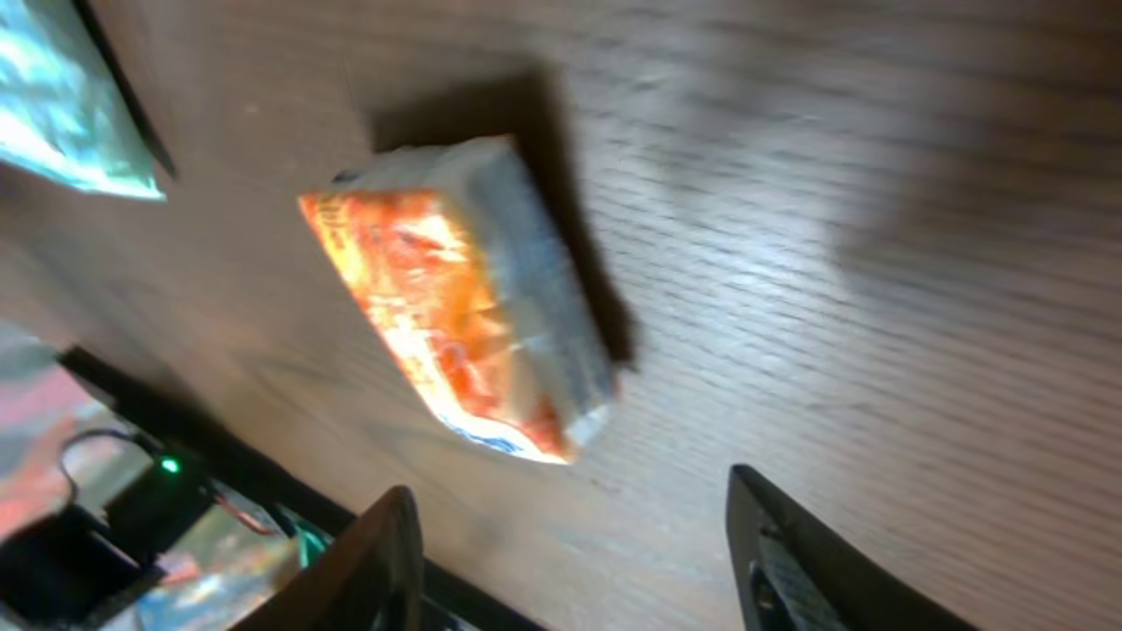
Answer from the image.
Q: With a barrier placed midway between the crinkled orange packet at (458, 312) and the crinkled turquoise plastic packet at (72, 141), which side of it in the image, right or left, would the arm reach to grab the crinkled orange packet at (458, 312)?
A: right
Q: To crop this photo so the crinkled turquoise plastic packet at (72, 141) stays in but the crinkled orange packet at (458, 312) is cut off, which side should I trim from, left or right?
A: right
Q: If someone wrongly assumed the crinkled orange packet at (458, 312) and the crinkled turquoise plastic packet at (72, 141) were equally far from the camera, would they underestimate or overestimate how big the crinkled orange packet at (458, 312) is compared with the crinkled turquoise plastic packet at (72, 141)?
A: overestimate
